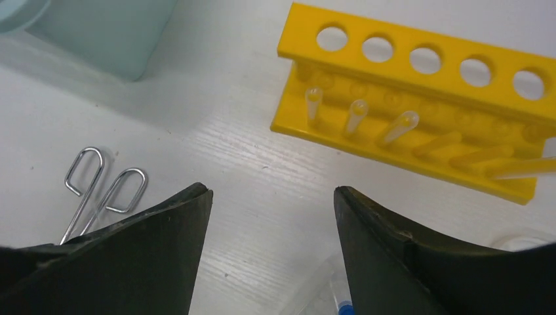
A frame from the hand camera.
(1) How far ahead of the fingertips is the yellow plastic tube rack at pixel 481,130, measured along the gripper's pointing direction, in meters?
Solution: 0.093 m
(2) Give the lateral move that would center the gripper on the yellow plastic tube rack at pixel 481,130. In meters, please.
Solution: 0.182 m right
